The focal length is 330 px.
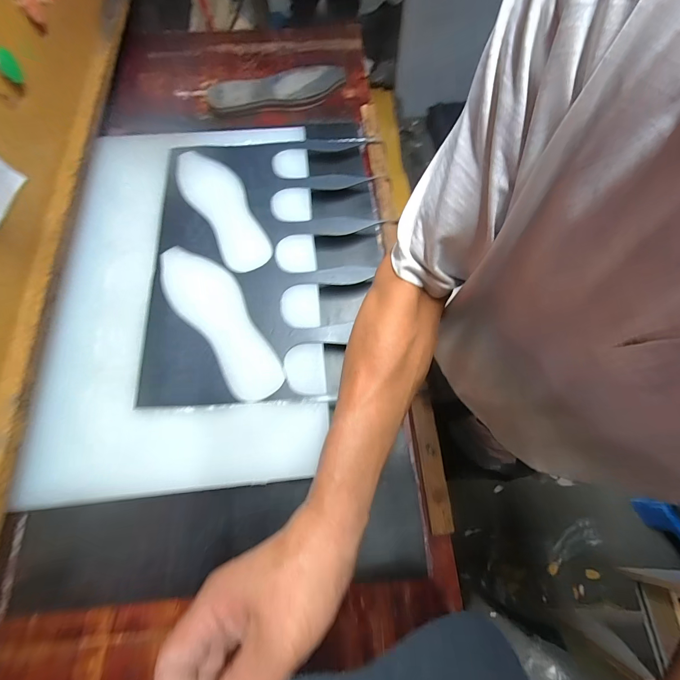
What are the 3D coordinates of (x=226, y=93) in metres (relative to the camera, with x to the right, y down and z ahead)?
(-0.264, -0.574, 0.761)

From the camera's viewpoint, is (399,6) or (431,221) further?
(399,6)

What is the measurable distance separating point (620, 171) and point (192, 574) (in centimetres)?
58.4

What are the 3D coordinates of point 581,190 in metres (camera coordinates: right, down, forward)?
(0.138, -0.086, 0.186)

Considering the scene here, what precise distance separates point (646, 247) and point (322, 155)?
0.65 m

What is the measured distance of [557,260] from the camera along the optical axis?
0.22 meters

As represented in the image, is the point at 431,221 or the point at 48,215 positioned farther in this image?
the point at 48,215

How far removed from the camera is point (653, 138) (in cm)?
15.2

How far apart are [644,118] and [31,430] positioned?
0.66m

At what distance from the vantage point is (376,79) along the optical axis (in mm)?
1909

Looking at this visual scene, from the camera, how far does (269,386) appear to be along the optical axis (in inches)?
19.55

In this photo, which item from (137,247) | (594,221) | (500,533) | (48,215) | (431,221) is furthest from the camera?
(500,533)

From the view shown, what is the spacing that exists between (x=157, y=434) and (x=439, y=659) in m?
0.42

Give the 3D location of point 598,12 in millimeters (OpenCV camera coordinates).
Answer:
(116, -147, 146)

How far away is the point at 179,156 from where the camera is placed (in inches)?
26.53

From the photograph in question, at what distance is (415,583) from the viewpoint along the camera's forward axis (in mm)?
433

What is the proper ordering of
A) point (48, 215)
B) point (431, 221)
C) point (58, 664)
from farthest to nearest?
point (48, 215)
point (58, 664)
point (431, 221)

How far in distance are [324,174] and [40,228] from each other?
49.3 centimetres

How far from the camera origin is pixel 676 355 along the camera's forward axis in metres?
0.18

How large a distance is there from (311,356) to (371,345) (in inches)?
9.68

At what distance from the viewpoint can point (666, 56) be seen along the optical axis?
138 millimetres

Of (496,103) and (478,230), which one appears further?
(478,230)

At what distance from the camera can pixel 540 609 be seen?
43.05 inches
